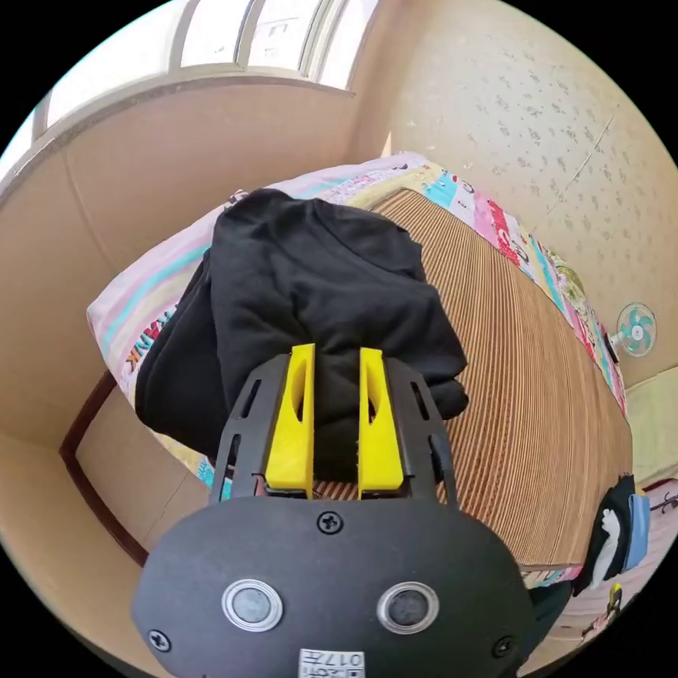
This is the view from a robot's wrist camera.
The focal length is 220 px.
pixel 442,525 depth: 4 cm.
straight-line distance pixel 519,435 to pixel 352,508: 34 cm.
viewer distance to pixel 475,331: 31 cm.
pixel 395,486 depth from viewpoint: 6 cm.
pixel 475,331 ↔ pixel 388,463 distance: 33 cm.
pixel 519,435 depth (from camera): 24 cm.
